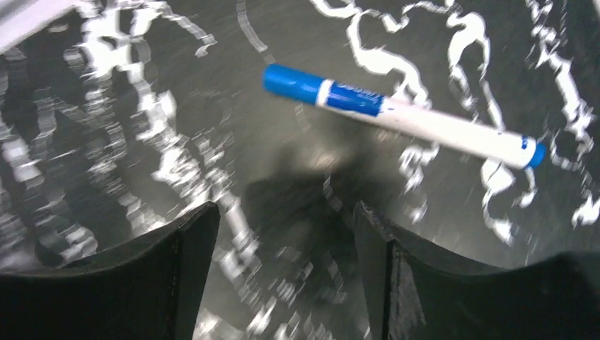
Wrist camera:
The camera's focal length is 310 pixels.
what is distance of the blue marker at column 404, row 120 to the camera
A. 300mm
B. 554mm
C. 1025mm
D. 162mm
D
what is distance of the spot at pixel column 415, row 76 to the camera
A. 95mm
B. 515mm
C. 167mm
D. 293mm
C
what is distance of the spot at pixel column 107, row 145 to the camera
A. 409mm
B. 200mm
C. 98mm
B
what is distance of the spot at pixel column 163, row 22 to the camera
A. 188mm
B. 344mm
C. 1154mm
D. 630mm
A
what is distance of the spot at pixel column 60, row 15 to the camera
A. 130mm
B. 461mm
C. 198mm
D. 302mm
C
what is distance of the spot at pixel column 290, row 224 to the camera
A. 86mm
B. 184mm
B
